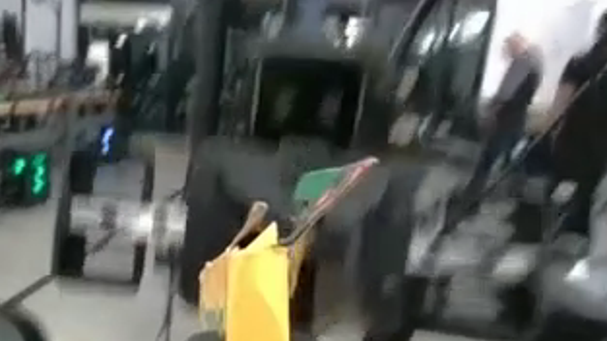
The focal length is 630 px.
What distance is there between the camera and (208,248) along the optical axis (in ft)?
0.72

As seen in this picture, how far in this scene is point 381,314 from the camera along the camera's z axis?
0.22 meters

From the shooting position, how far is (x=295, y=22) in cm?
94.8

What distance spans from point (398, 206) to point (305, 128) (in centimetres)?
6.1

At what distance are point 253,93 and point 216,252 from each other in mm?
76

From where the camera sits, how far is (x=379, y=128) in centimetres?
26.7

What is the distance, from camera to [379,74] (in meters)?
0.27

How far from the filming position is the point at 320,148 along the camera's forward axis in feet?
0.86

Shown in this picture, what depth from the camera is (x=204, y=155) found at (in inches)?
8.78

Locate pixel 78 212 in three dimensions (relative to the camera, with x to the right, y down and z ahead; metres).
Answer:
(-0.087, 0.016, 0.233)

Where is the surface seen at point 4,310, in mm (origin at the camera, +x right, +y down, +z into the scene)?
(-272, 127, 530)

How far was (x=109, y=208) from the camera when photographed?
0.767ft

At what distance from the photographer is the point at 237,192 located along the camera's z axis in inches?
8.26

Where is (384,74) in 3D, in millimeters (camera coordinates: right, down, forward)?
(31, -37, 266)
